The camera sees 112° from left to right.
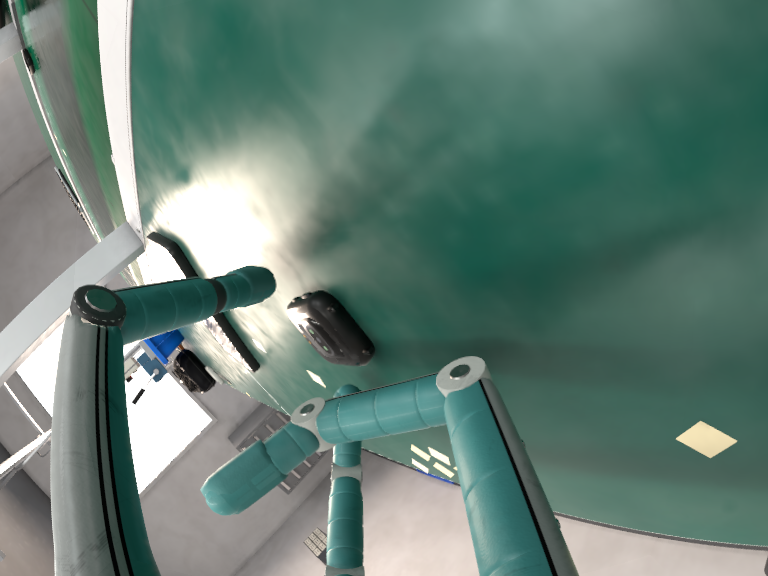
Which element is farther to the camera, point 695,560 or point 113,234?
point 695,560

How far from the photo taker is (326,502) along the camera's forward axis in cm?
347.7

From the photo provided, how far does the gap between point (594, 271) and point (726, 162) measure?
0.04m

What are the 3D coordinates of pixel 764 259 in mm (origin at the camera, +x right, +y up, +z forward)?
(62, 5, 43)

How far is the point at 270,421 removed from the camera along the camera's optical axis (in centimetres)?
326.6

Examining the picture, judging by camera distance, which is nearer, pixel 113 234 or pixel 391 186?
pixel 391 186

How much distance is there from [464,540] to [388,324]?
8.738ft

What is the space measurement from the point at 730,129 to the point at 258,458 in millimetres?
132

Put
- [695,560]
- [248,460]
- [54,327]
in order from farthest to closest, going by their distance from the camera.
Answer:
1. [695,560]
2. [54,327]
3. [248,460]

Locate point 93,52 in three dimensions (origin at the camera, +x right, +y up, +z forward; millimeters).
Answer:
(-190, 154, 175)

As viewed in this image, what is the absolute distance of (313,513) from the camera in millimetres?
3431

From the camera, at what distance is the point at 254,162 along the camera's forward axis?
127 mm

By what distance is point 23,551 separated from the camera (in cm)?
147.4

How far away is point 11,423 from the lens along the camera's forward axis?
2323 mm

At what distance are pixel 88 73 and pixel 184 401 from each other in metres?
3.73

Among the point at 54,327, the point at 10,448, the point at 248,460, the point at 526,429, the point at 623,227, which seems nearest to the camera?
the point at 623,227

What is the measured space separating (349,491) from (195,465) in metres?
3.93

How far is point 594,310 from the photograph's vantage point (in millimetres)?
77

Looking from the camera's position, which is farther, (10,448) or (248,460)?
(10,448)

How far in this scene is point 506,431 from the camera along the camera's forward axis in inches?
2.88

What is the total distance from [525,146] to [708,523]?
0.15 meters

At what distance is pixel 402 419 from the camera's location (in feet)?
0.33

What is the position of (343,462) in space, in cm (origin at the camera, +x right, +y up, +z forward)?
(-1.8, -7.6, 15.9)
